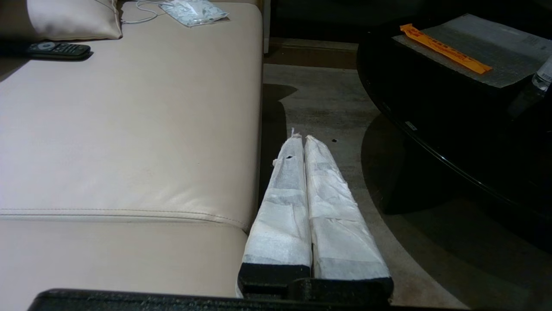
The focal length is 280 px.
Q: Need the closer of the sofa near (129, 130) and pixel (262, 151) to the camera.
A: sofa near (129, 130)
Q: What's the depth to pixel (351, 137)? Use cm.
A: 115.3
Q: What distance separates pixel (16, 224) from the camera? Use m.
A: 0.345
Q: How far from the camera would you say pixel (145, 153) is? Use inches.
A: 16.6
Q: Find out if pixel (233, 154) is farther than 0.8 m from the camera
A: Nope.
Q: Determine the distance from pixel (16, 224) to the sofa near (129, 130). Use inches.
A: 7.4
